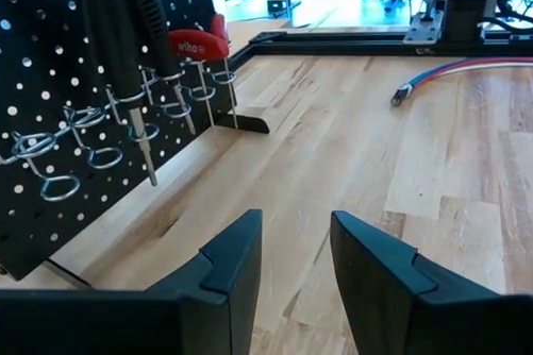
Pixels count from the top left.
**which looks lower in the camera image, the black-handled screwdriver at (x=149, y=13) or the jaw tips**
the jaw tips

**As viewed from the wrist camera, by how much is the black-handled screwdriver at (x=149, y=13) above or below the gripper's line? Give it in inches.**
3 inches up

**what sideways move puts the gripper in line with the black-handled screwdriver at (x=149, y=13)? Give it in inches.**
4 inches left

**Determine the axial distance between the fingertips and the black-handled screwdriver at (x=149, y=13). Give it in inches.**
7 inches

